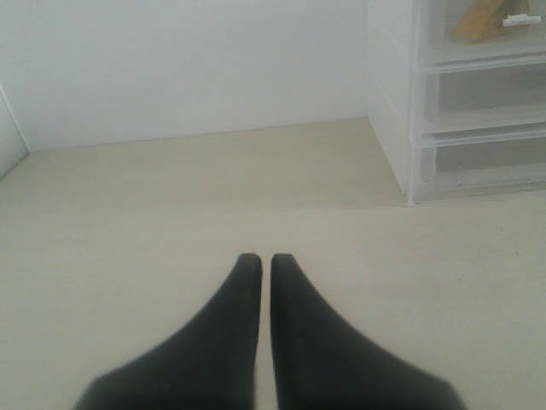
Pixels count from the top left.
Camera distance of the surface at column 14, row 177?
About 66.0 cm from the camera.
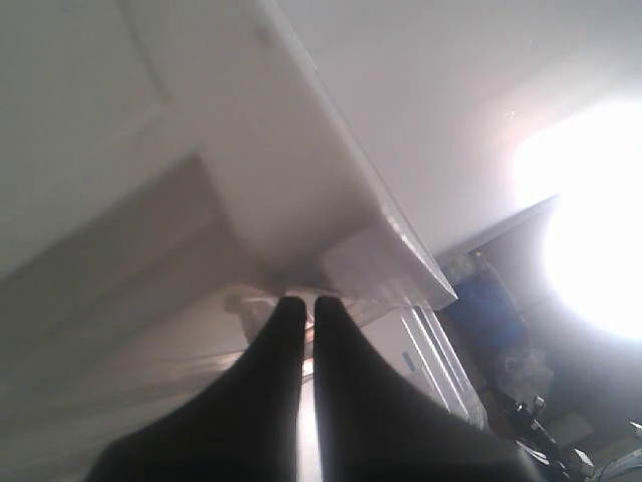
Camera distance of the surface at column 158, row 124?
About 7.4 cm from the camera.
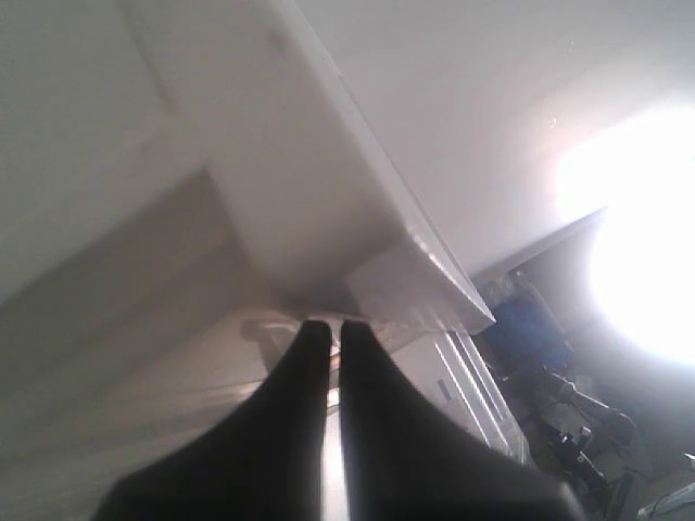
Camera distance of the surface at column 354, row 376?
About 9.2 cm from the camera.
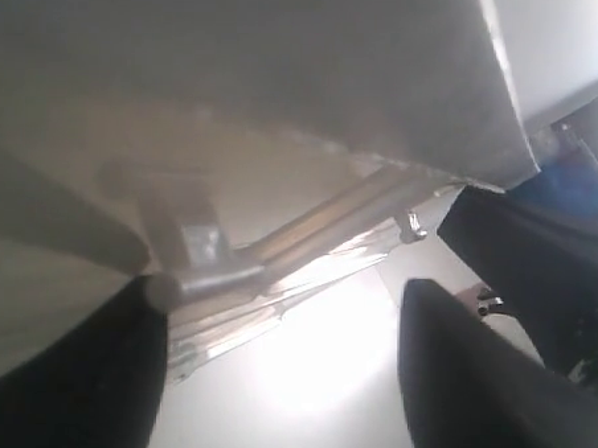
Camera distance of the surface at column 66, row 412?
About 7.2 cm from the camera.
